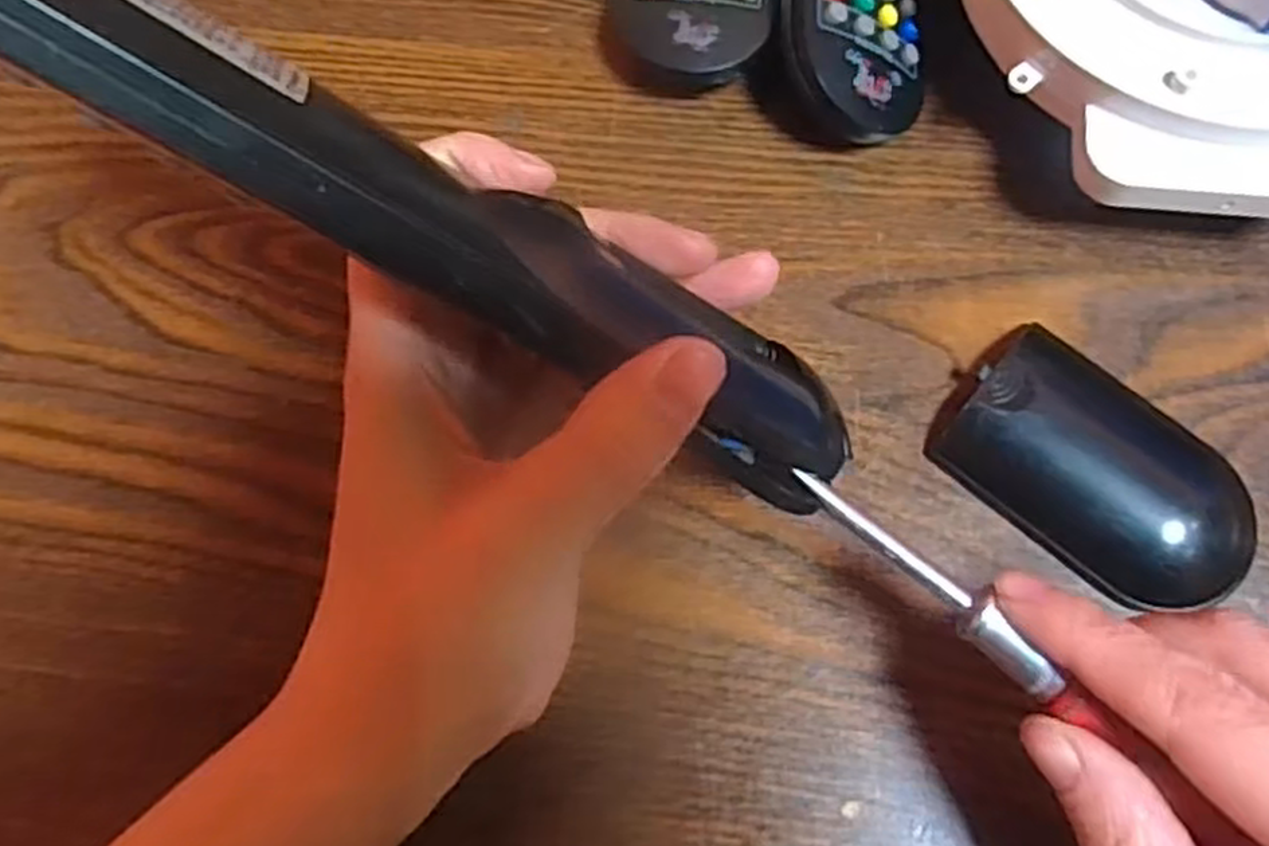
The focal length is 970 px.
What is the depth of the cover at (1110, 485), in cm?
25.6
